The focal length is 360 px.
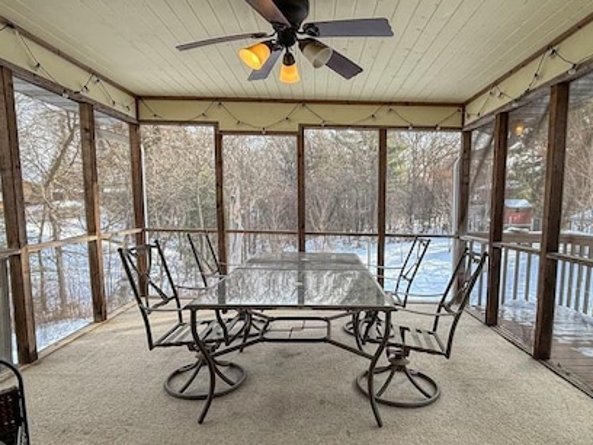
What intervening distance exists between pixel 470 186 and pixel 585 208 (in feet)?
6.08

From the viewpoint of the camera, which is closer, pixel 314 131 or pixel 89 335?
pixel 89 335

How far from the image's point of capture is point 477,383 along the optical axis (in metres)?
2.60

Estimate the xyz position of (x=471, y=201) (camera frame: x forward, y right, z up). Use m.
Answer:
(4.62, 2.29, 0.26)

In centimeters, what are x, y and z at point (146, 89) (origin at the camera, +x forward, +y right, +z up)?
(466, -184, 162)

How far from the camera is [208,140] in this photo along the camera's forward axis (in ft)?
16.5

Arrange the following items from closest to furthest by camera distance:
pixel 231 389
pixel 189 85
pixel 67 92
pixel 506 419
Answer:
pixel 506 419, pixel 231 389, pixel 67 92, pixel 189 85

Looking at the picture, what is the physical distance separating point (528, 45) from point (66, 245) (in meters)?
4.61

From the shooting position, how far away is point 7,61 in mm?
2909

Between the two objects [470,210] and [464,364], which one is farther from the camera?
[470,210]

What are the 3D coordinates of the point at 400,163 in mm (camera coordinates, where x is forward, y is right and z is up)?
(4919, 1436, 785)

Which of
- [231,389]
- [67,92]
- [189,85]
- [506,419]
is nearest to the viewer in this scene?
[506,419]

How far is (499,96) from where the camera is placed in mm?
3866

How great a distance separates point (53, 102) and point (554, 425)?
4.83 metres

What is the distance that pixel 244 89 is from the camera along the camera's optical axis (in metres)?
4.57

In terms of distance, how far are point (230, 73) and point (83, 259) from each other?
2.55 metres

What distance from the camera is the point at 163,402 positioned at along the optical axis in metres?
2.43

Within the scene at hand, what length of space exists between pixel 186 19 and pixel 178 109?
2.29 m

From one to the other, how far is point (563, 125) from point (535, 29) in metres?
0.78

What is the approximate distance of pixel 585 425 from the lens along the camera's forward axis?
6.78 feet

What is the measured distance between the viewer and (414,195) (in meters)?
4.91

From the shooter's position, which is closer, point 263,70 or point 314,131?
point 263,70

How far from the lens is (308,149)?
196 inches
